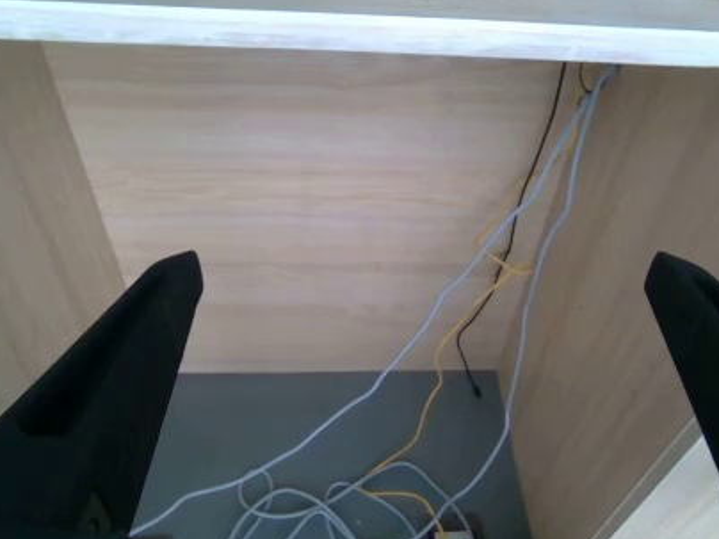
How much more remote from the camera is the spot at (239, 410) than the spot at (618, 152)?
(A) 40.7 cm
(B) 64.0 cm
A

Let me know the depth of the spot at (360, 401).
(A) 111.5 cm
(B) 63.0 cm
A

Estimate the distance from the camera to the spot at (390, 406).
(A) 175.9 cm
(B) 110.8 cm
B

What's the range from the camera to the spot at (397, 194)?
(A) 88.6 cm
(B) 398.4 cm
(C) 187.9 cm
A

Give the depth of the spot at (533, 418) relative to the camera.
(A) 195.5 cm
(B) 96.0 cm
B

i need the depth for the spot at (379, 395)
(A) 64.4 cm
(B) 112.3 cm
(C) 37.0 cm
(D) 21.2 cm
B

